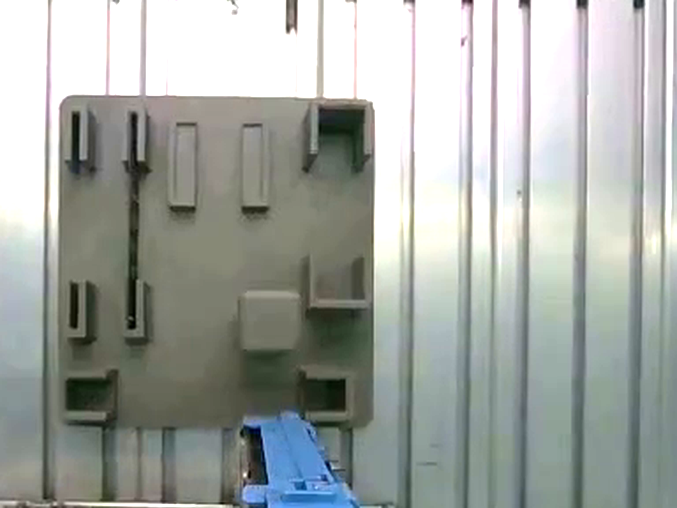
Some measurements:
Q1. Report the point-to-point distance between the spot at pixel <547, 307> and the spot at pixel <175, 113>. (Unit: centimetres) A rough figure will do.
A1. It's about 32 centimeters.

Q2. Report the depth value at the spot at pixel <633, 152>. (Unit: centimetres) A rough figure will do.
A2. It's roughly 58 centimeters from the lens.

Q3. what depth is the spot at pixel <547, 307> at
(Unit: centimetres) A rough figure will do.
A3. Looks like 56 centimeters.

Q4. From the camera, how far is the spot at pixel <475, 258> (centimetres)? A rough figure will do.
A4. Its depth is about 55 centimeters.

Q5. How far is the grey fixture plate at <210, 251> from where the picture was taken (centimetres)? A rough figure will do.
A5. The camera is 52 centimeters from the grey fixture plate at <210, 251>.

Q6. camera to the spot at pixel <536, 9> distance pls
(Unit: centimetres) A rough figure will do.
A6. It's 58 centimeters away.

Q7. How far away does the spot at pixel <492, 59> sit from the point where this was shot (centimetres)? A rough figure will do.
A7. Depth: 57 centimeters.

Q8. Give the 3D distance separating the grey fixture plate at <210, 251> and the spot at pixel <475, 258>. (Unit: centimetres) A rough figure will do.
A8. Best guess: 20 centimeters.

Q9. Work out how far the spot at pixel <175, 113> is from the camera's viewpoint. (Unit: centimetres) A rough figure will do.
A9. Looks like 53 centimeters.

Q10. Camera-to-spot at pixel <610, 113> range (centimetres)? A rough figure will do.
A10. Depth: 58 centimeters.

